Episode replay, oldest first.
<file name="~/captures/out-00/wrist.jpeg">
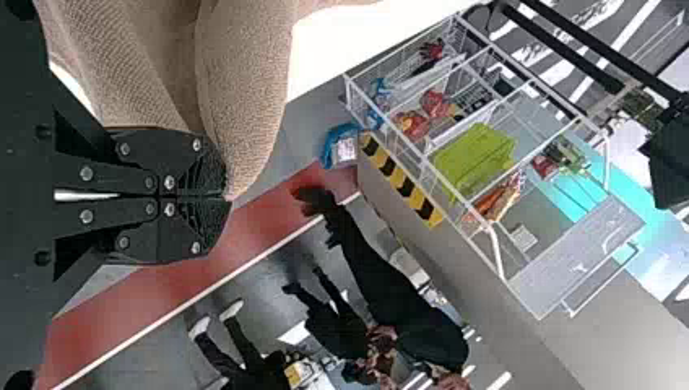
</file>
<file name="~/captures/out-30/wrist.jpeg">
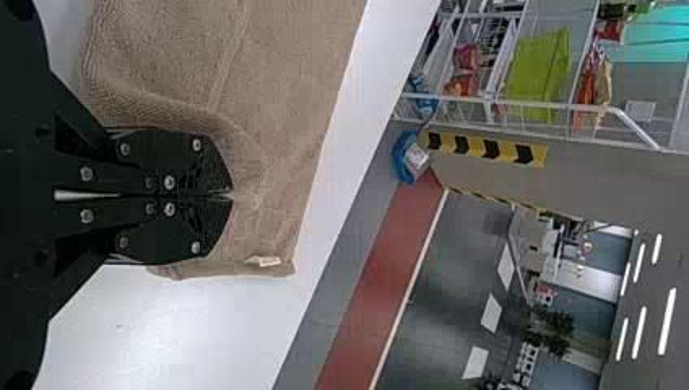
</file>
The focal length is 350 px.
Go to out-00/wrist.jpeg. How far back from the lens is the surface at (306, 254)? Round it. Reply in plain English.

The camera is 370 cm from the surface at (306, 254).

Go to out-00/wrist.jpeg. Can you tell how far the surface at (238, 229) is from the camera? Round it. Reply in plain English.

Roughly 242 cm.

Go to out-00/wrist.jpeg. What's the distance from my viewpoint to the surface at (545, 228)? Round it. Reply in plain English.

212 cm from the camera.

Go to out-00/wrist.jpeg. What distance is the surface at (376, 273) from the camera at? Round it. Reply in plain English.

253 cm or so.

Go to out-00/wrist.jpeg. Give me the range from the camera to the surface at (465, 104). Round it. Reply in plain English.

The camera is 261 cm from the surface at (465, 104).

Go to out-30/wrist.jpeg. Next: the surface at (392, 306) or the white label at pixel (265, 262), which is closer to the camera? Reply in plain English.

The white label at pixel (265, 262) is the nearer one.

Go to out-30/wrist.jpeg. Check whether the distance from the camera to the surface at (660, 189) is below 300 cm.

yep

